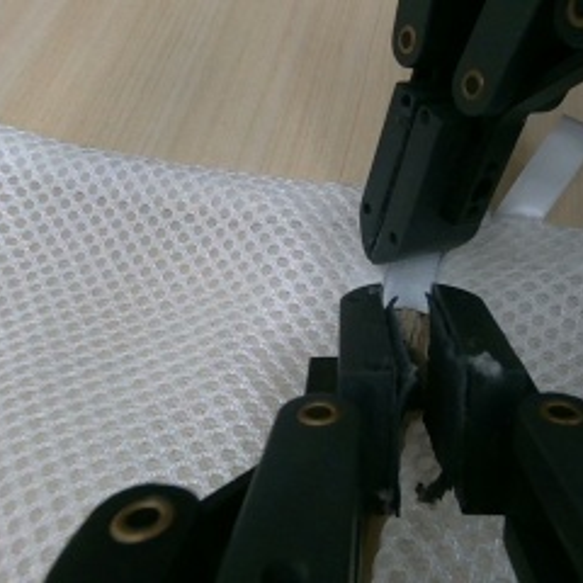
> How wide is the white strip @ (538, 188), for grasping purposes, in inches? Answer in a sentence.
The real-world width of the white strip @ (538, 188) is close to 0.4 in.
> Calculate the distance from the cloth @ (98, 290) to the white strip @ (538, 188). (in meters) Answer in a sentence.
The direct distance between the cloth @ (98, 290) and the white strip @ (538, 188) works out to 0.111 m.
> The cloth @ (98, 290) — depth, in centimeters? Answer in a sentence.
From where the picture was taken, the cloth @ (98, 290) is about 13.0 cm away.
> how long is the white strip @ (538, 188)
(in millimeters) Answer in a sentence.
Measured end to end, the white strip @ (538, 188) is approximately 25 mm.
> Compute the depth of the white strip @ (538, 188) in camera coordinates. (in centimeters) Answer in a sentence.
The z-distance from the camera to the white strip @ (538, 188) is 12.8 cm.
